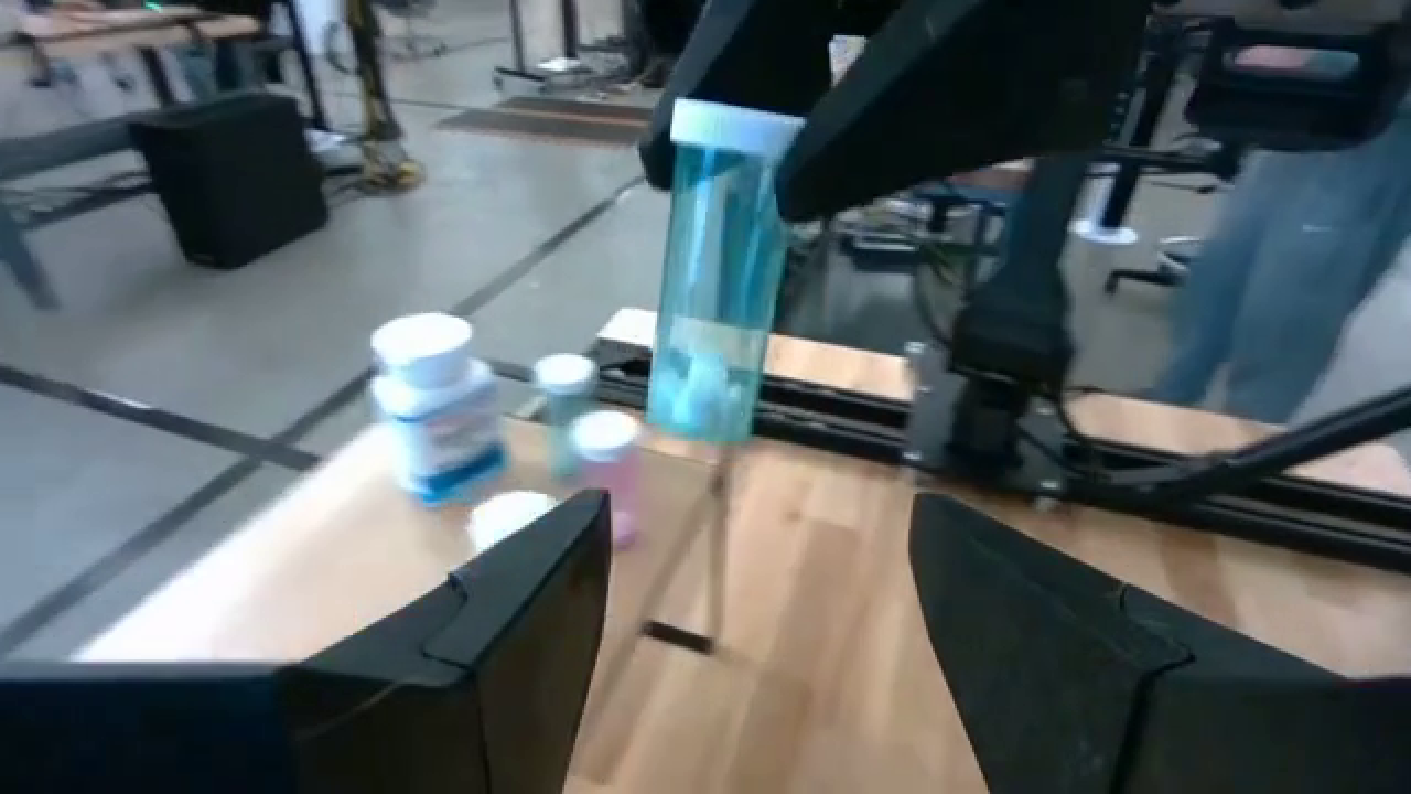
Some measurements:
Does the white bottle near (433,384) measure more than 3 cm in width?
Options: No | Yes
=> Yes
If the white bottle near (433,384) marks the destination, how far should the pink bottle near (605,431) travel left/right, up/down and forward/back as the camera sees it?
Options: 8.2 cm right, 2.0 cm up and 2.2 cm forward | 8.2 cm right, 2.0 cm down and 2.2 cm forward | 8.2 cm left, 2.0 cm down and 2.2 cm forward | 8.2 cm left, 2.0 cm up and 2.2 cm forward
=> 8.2 cm left, 2.0 cm up and 2.2 cm forward
